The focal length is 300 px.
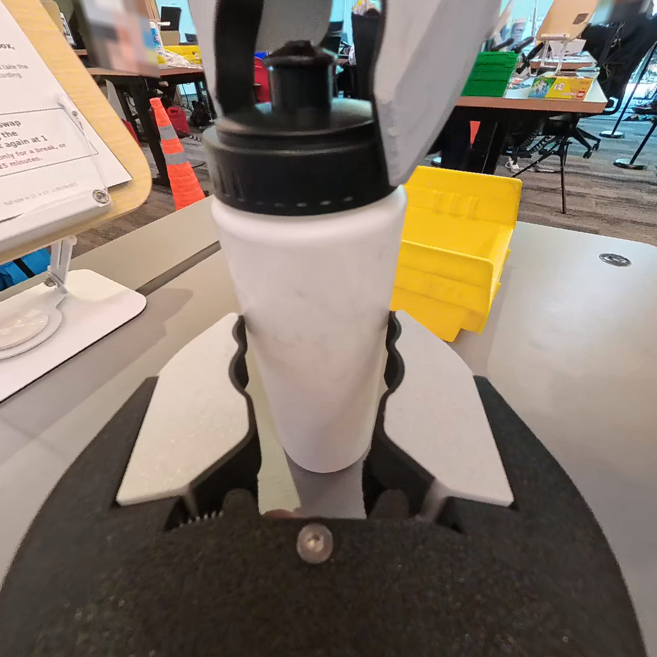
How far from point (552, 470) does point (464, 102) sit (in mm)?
1653

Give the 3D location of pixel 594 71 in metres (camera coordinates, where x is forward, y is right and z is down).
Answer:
(1.354, 1.146, -1.111)

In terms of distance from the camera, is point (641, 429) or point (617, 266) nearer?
point (641, 429)

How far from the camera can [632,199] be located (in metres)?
2.32

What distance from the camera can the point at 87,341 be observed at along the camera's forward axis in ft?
1.00

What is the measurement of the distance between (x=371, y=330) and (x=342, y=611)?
9.2 centimetres

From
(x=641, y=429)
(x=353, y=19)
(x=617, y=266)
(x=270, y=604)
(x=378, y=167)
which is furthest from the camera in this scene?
(x=353, y=19)

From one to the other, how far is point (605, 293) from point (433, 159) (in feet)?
10.80

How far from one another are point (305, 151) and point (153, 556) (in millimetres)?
89

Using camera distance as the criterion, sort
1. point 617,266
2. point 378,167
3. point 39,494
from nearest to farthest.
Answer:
point 378,167 < point 39,494 < point 617,266

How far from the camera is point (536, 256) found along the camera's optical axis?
1.421ft

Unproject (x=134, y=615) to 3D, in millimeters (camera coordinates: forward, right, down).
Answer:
(39, -27, 40)

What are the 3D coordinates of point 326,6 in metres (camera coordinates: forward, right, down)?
(0.125, -0.001, -0.131)

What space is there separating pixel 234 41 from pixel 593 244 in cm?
55.4

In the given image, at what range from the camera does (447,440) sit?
0.232 feet

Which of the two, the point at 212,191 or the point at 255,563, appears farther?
the point at 212,191

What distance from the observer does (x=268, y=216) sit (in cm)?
8.7

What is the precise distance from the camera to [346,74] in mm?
3662

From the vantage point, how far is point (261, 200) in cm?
8.4

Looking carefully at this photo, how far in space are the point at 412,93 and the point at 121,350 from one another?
0.34m

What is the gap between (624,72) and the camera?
258.6 centimetres

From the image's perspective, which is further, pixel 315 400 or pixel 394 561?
pixel 315 400

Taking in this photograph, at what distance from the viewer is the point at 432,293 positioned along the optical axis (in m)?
0.28
